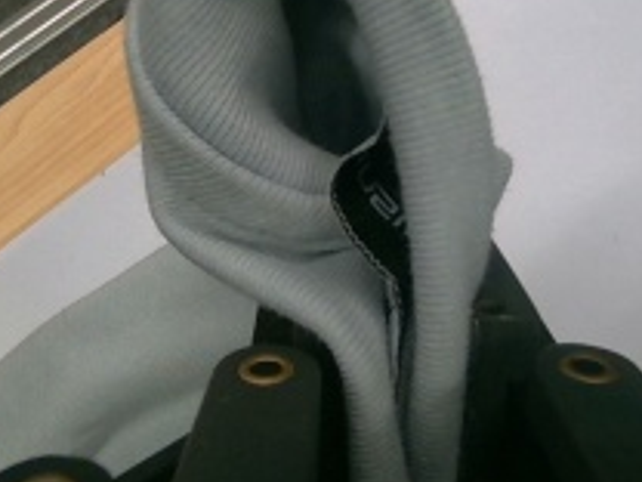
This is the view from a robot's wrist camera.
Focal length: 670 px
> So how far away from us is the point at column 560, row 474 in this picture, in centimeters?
6.5 cm
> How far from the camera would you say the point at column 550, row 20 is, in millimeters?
397 mm
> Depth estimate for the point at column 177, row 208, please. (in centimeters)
8.5 cm
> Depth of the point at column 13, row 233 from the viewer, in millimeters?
393 mm
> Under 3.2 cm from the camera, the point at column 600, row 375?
no
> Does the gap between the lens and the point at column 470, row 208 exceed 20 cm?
no
